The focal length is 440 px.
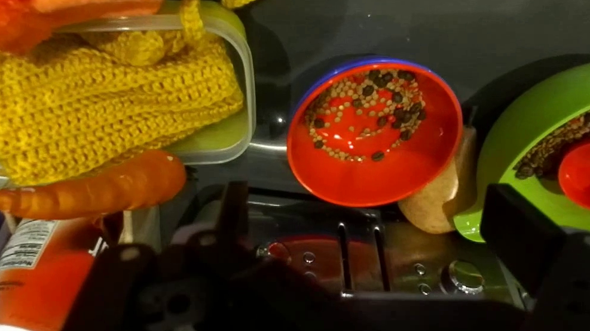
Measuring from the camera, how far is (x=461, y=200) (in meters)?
0.38

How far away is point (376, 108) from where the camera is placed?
37.7 cm

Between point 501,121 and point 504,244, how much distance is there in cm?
23.6

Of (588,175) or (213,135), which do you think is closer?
(213,135)

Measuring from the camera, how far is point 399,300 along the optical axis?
9.8cm

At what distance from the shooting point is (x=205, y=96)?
29.9 centimetres

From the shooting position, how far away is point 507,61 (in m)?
0.36

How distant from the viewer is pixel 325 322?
0.263 ft

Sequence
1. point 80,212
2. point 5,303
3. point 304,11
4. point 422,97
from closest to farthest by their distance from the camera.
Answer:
1. point 80,212
2. point 5,303
3. point 304,11
4. point 422,97

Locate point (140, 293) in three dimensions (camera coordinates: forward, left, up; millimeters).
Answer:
(97, 34, -28)

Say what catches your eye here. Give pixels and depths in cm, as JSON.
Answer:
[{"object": "red bowl", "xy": [375, 174], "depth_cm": 40.9}, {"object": "plastic tub", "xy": [235, 144], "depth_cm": 33.5}, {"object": "orange carrot", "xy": [94, 188], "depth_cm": 24.1}]

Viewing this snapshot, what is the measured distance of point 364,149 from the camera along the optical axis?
40.7cm

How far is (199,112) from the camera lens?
0.31 metres

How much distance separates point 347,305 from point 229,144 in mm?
264

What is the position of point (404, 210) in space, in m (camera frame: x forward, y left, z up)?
(0.414, -0.103, -0.042)

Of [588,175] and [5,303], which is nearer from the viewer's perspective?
[5,303]

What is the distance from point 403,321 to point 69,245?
298 mm

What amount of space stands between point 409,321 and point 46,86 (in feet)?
0.95
